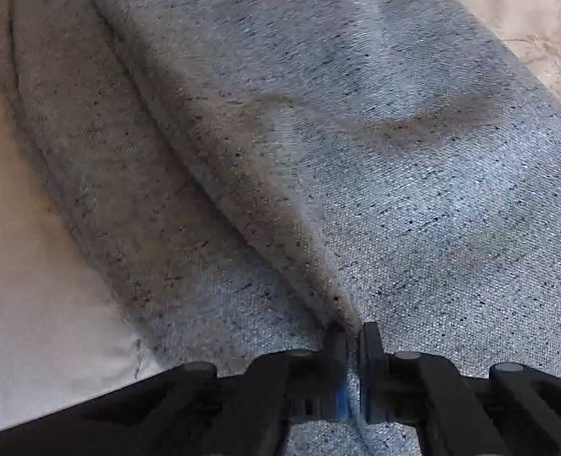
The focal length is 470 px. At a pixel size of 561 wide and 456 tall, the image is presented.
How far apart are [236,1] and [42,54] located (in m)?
0.09

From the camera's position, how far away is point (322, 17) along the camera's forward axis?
0.629ft

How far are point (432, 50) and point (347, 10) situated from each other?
0.04 m

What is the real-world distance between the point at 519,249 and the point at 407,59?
0.306 ft

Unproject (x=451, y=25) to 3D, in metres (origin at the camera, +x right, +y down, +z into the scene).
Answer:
(0.077, -0.095, 0.195)

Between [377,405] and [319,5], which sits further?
[319,5]

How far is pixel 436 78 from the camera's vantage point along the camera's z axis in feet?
0.61

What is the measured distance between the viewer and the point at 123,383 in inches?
6.32

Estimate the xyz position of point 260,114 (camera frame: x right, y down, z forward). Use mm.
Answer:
(-8, -40, 164)

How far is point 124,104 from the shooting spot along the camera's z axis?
0.18 meters

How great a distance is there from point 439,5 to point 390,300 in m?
0.14

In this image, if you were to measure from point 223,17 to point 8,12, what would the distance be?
134 mm

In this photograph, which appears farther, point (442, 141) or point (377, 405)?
point (442, 141)

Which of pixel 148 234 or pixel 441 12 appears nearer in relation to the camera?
pixel 148 234

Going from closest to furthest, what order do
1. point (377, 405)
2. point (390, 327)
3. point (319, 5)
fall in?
point (377, 405)
point (390, 327)
point (319, 5)

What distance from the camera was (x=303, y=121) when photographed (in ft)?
0.55

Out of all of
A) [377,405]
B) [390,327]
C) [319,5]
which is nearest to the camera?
[377,405]

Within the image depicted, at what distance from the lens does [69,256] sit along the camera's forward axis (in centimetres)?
17.6

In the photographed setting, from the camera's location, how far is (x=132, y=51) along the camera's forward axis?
0.18 metres

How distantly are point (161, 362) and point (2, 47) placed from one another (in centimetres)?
18.0

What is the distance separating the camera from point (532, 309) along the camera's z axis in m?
0.16

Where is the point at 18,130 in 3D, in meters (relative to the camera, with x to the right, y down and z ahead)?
(-0.126, -0.045, 0.194)

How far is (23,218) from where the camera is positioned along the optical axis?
0.588 ft
